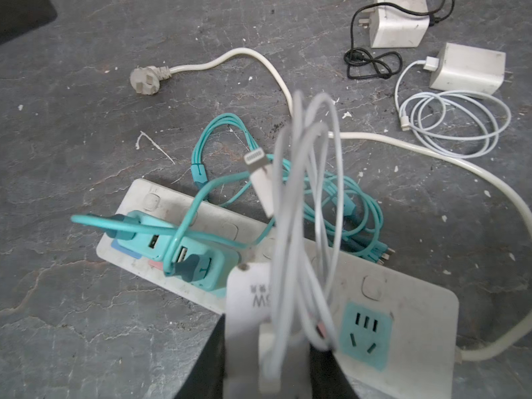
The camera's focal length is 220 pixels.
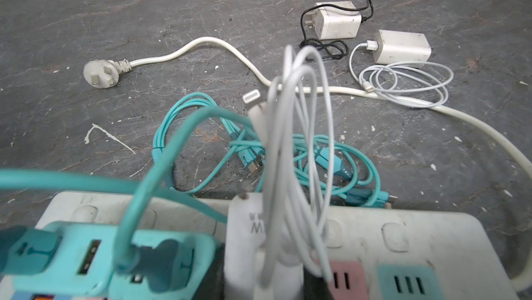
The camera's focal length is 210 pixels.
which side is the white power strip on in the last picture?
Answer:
right
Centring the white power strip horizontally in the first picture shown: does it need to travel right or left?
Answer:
left
